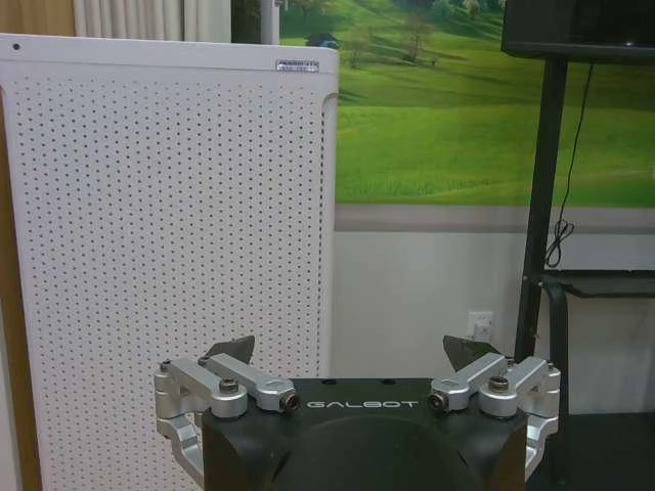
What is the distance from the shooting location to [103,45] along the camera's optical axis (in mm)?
638

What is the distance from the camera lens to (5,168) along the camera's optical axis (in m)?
0.733

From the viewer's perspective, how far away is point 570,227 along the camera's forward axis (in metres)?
1.261

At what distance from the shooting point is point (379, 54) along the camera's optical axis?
1.150m

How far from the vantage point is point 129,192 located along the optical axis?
68.0 centimetres

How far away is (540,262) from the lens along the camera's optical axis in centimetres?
113.0

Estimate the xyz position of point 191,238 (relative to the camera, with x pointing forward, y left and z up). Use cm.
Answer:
(69.9, 23.8, 2.2)

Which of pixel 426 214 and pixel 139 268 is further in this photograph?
pixel 426 214

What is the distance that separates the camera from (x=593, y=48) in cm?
92.9

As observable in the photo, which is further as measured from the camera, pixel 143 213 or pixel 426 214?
pixel 426 214

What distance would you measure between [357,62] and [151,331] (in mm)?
903

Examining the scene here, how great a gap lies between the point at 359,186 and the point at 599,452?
1.038 meters

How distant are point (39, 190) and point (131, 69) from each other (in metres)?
0.257

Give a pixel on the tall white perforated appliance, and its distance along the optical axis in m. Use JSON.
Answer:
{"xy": [169, 205], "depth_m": 0.687}

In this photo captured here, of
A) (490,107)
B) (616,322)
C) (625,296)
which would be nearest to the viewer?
(625,296)

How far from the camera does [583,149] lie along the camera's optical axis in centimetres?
122.2

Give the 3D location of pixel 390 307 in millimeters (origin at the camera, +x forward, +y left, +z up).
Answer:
(1288, -196, -178)

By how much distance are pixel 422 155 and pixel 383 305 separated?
1.564ft
